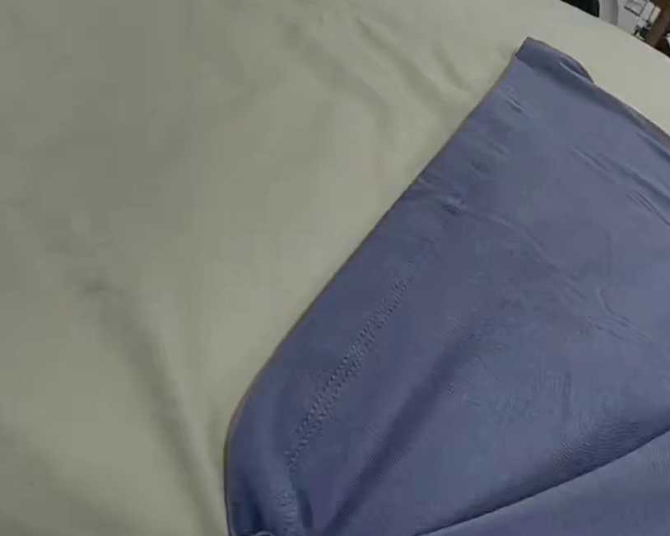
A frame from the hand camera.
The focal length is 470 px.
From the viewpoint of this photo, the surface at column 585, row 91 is 32.9 cm away.
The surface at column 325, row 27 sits 28.6 cm from the camera.
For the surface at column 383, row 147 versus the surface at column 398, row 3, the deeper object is the surface at column 398, row 3.
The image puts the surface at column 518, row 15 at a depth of 52.5 cm.
